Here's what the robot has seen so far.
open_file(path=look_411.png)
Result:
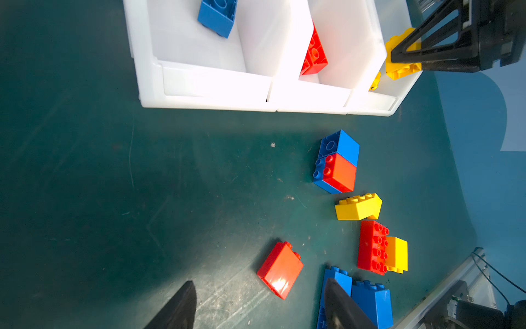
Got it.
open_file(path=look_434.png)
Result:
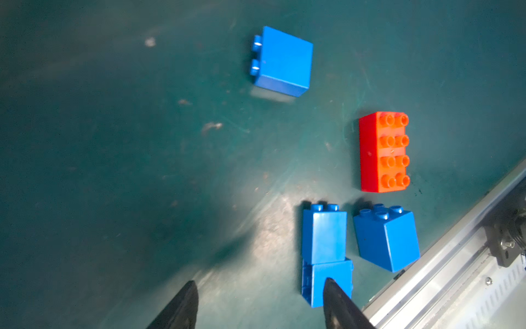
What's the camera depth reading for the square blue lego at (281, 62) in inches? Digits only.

5.1

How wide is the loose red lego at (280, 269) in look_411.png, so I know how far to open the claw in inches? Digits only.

1.4

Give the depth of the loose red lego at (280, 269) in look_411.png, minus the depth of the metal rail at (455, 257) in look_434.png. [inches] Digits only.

-1.5

